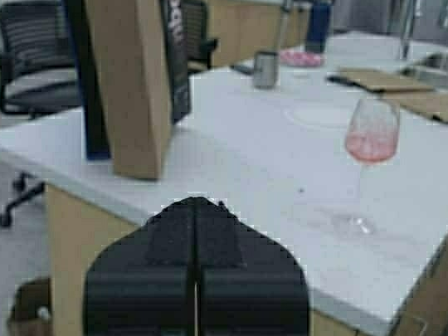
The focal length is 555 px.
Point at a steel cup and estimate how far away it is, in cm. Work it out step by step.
Location: (265, 69)
Endpoints: (264, 89), (267, 51)
Apparent size = sqrt((267 - 264)^2 + (89 - 51)^2) = 38 px
Physical size: about 11.4 cm
Distance = focal length * physical size / apparent size = 555 * 11.4 / 38 = 166.5 cm
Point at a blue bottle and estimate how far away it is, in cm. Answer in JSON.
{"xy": [318, 24], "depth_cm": 216.9}
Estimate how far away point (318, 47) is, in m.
2.205
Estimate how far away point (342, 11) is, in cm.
392.8
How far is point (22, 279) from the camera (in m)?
2.201
